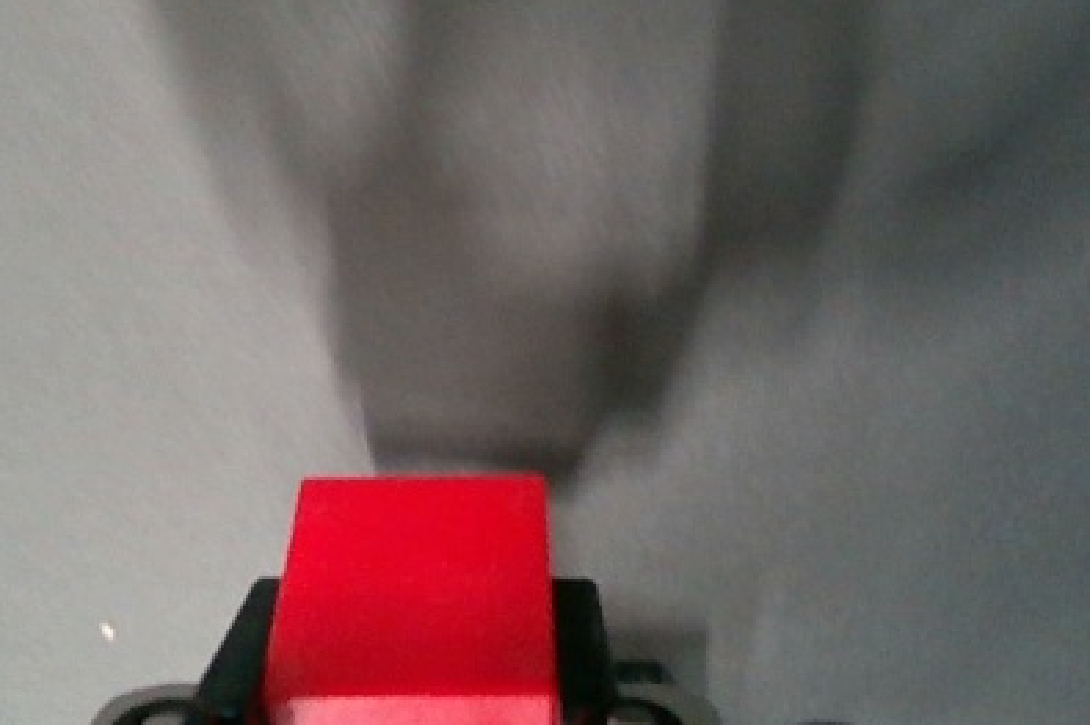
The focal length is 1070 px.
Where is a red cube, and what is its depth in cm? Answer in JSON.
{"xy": [412, 649], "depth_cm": 13.1}
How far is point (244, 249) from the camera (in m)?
0.149
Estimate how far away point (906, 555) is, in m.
0.174
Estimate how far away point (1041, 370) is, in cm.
14.8
